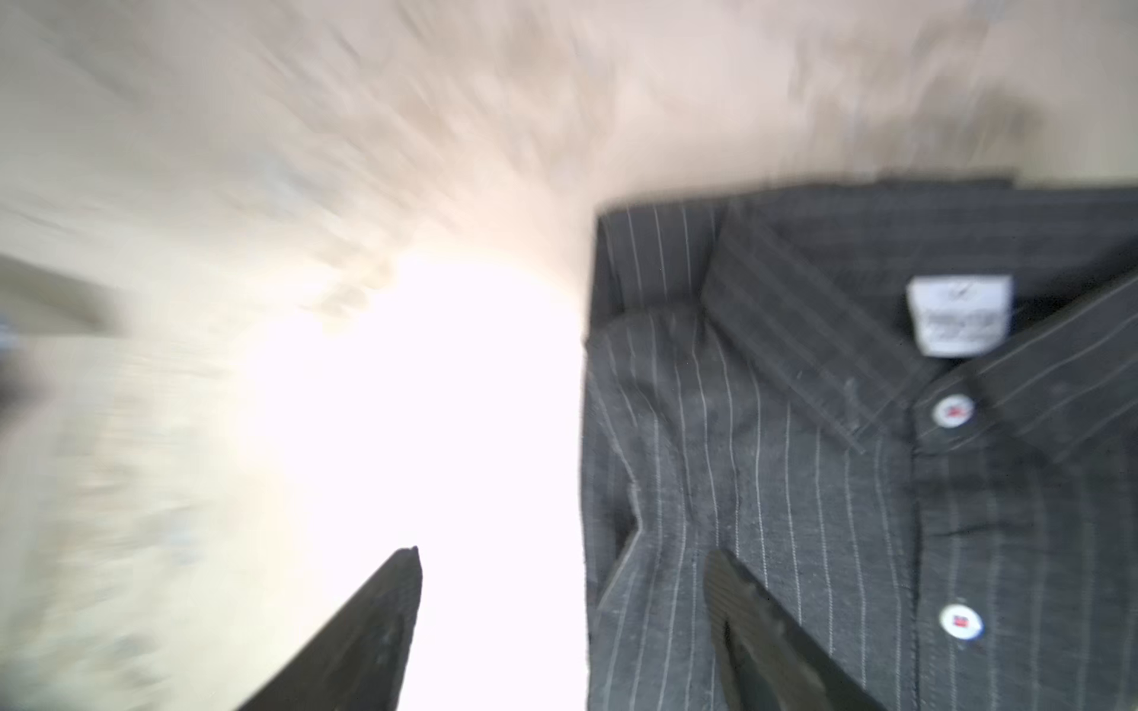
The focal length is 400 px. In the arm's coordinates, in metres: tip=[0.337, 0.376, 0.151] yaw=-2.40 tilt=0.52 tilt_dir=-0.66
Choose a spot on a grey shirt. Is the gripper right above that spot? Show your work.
Grey shirt: at (769, 461)
Where the gripper would land: (579, 461)
Gap right in the picture ≈ 0.087 m
Gap up in the picture ≈ 0.008 m
Picture right, in the arm's axes = (cos(yaw), sin(yaw)) = (cos(-2.40), sin(-2.40)) = (-0.737, -0.675)
Picture up, in the arm's axes = (-sin(yaw), cos(yaw)) = (0.675, -0.737)
Move = gap right * picture right + gap up * picture up = 0.087 * (-0.737, -0.675) + 0.008 * (0.675, -0.737) = (-0.059, -0.065) m
Target = tip + move = (0.337, 0.376) + (-0.059, -0.065) = (0.278, 0.311) m
Distance to move = sqrt((-0.059)^2 + (-0.065)^2) = 0.088 m
Lined up (within 0.02 m)? 0.088 >= 0.02, so no
